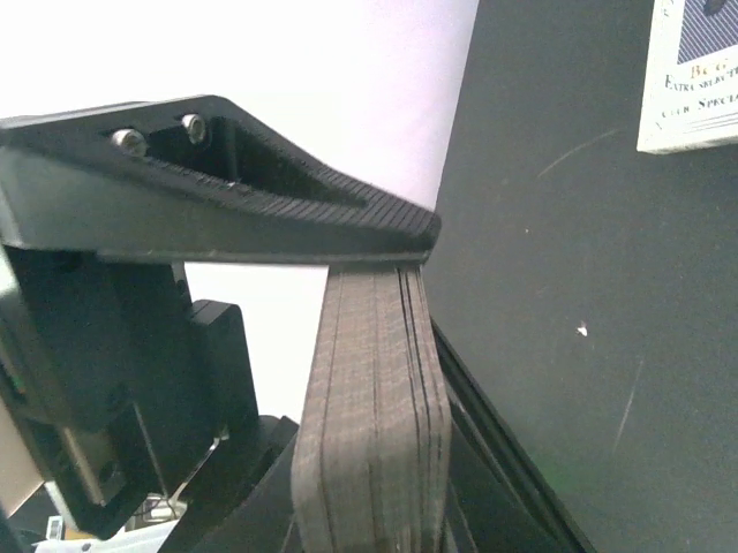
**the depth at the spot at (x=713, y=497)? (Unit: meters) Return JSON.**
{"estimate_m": 0.200}

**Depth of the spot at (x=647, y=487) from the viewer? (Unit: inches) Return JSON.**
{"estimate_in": 9.1}

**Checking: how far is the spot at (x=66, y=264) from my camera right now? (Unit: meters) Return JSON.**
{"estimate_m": 0.093}

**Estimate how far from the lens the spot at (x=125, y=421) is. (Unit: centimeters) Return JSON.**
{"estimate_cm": 11.8}

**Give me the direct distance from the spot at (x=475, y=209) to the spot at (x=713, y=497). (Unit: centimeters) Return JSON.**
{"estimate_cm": 27.0}

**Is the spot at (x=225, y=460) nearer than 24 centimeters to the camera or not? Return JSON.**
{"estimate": true}

